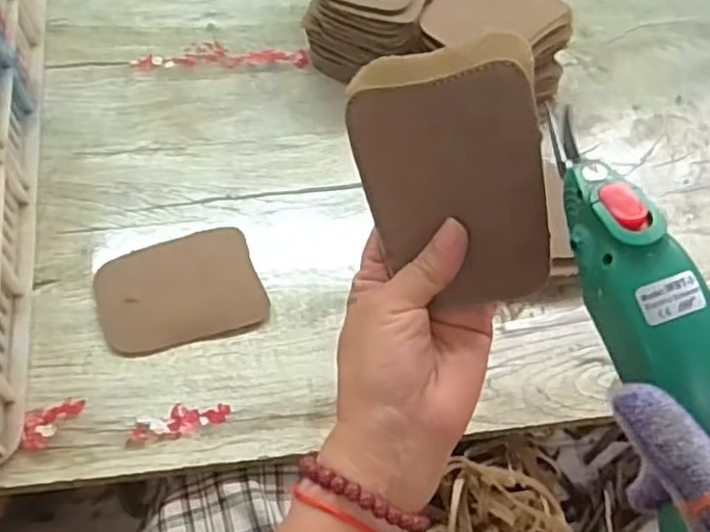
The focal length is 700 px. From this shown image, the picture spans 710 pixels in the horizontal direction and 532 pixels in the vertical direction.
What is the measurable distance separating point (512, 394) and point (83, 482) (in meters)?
0.295

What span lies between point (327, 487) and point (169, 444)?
181 mm

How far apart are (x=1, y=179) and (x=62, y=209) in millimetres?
65

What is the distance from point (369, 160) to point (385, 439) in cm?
13.2

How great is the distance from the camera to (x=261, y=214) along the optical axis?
1.836 ft

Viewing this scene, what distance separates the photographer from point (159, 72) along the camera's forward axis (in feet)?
2.098

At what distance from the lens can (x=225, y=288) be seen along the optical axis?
1.693 feet

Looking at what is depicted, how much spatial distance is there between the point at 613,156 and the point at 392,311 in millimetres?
390

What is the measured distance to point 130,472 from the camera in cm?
44.7

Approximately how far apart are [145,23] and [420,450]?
53.0 centimetres

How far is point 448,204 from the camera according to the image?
0.335 metres

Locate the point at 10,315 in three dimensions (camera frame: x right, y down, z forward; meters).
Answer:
(-0.239, 0.034, 0.483)

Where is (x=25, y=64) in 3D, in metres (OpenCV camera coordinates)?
(-0.290, -0.177, 0.612)

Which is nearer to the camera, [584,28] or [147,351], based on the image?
[147,351]

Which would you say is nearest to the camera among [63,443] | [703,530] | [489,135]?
[703,530]

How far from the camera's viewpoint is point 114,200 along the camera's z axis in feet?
1.839

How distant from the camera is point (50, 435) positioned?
1.493 feet

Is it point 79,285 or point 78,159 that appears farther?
point 78,159

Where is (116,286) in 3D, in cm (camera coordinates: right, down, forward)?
(-17.3, 1.5, 50.6)

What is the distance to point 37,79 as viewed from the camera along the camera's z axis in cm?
61.6

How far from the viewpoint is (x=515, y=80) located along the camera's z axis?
0.302 metres

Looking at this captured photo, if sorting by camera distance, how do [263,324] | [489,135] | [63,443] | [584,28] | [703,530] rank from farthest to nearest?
[584,28], [263,324], [63,443], [489,135], [703,530]

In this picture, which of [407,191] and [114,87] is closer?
[407,191]
